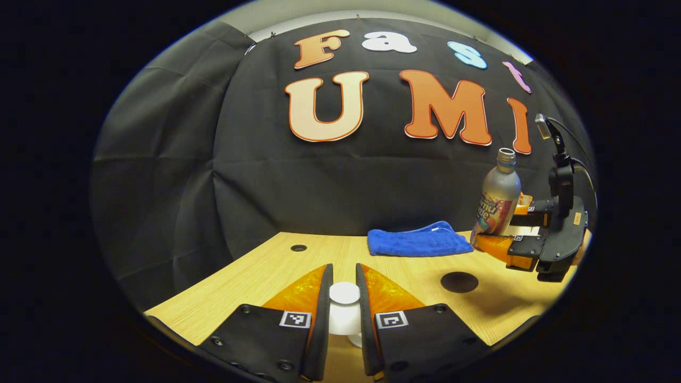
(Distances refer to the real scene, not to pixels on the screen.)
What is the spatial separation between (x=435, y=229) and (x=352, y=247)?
0.312 meters

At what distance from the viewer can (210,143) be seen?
0.506 meters

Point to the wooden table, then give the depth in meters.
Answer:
[255, 276], 0.317 meters

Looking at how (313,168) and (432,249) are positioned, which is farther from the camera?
(313,168)

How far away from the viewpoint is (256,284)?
0.287m

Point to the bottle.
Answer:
(500, 197)

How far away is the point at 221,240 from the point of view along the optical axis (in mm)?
569

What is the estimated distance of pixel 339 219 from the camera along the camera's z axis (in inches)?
23.83

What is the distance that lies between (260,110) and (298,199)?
0.428 m

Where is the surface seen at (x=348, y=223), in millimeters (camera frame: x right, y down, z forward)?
(26, 120, 604)

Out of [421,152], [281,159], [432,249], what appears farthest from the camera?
[281,159]

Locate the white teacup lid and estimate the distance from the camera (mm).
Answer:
(344,298), 90 mm

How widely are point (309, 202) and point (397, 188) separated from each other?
0.311 meters

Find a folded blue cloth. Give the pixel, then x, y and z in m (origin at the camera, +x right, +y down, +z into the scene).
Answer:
(417, 242), at (0.231, 0.167, 0.460)

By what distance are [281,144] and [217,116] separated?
355mm

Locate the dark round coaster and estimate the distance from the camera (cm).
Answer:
(459,282), 26.2 cm

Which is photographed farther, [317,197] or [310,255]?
[317,197]

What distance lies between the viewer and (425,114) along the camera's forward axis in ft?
1.496

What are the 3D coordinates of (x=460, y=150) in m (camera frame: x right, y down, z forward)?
(0.411, -0.169, 0.467)

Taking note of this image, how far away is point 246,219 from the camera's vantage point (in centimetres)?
61.2

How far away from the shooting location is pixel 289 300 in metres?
0.082

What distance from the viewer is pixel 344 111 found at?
511mm
